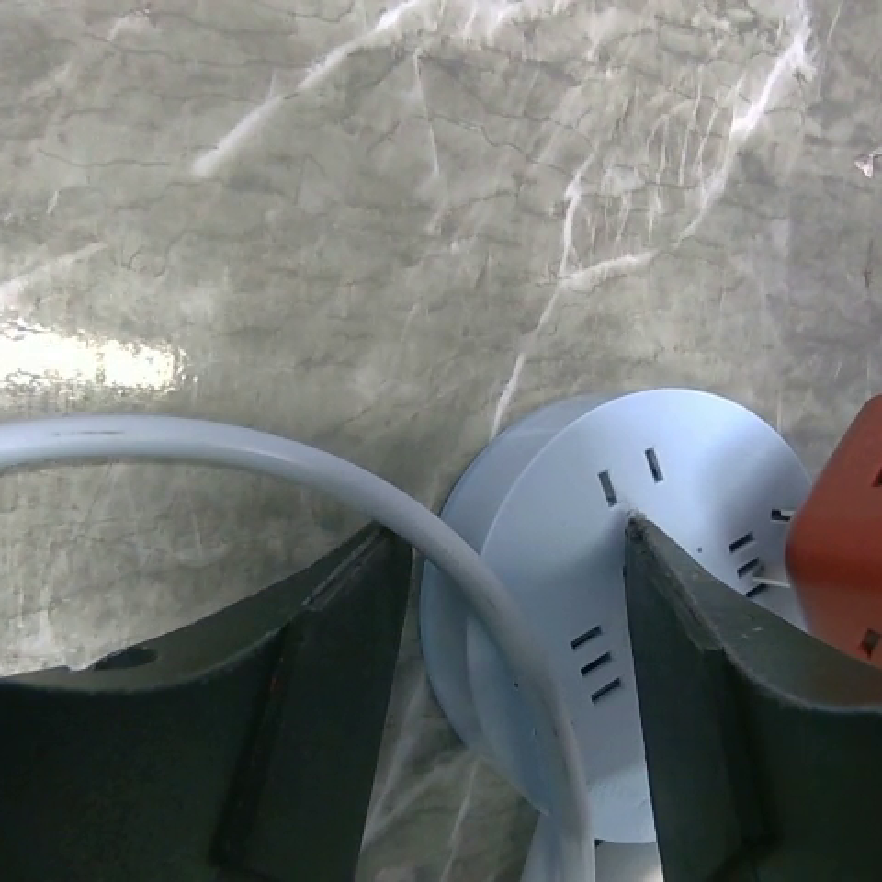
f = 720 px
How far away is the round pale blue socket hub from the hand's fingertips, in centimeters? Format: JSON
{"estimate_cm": 1.0}
